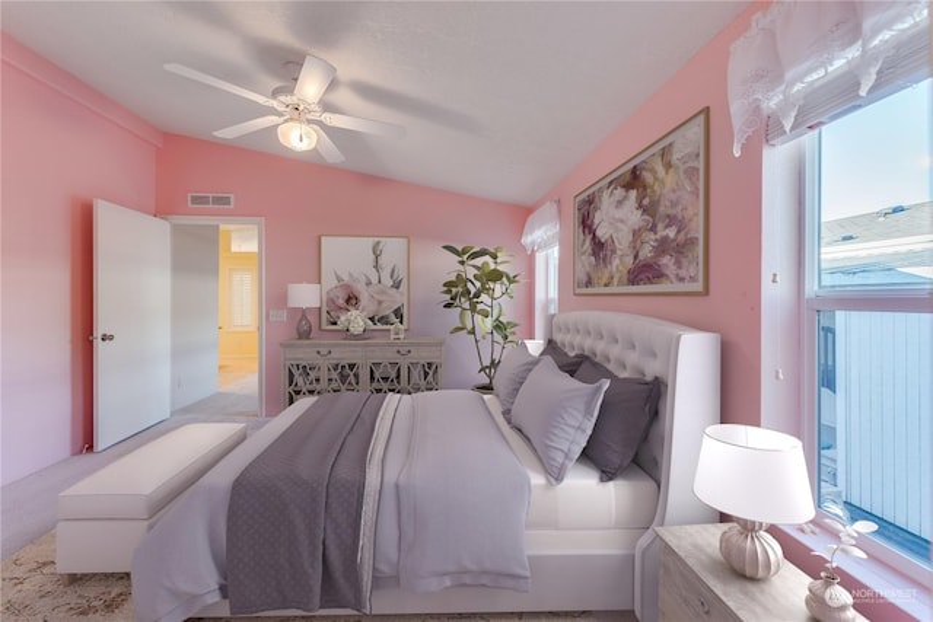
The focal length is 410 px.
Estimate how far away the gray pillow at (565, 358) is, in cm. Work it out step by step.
Edge pixels: (543, 348), (579, 368)
Real size ≈ 24.1 cm
Size in pixels = √((579 − 543)² + (368 − 348)²) = 41 px
Distance from the camera = focal length × real size ÷ size in pixels = 410 × 24.1 ÷ 41 = 241.0 cm
